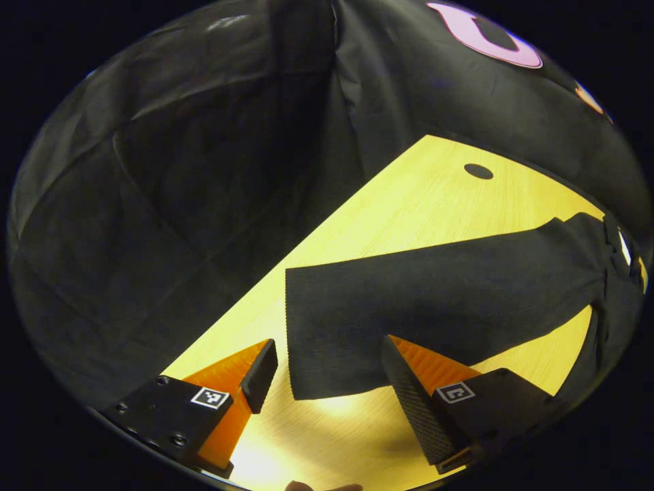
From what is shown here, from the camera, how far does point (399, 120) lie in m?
0.552

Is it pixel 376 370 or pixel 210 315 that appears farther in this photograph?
pixel 210 315

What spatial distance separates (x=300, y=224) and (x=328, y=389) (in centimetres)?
52.7

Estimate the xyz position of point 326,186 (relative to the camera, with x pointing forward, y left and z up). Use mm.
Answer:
(651, 1, 208)

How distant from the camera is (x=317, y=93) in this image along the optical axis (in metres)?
0.451

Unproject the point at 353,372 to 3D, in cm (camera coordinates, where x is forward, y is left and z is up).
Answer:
(13.5, -2.0, -10.7)

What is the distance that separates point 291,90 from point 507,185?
1.638 feet

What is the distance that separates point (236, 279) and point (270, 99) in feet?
1.589

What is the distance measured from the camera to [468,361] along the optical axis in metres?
0.120

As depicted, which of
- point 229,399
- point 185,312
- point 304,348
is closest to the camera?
point 229,399

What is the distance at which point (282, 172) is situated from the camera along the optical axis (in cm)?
49.1

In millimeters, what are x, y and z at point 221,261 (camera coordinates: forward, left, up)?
(446, 239, -41)

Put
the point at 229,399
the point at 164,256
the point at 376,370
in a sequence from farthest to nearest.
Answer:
the point at 164,256 → the point at 376,370 → the point at 229,399

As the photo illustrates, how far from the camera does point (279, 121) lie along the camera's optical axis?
0.408 metres

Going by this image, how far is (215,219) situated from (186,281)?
16.6 cm

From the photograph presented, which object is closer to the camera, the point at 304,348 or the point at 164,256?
the point at 304,348

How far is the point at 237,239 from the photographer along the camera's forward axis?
46.2 centimetres

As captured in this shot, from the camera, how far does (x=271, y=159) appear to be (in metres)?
0.449

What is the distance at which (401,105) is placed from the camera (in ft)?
1.645

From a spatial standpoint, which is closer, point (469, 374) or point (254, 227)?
point (469, 374)

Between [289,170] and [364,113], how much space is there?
37.2 centimetres

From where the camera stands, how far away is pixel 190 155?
0.293 metres

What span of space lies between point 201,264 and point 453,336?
0.458 meters
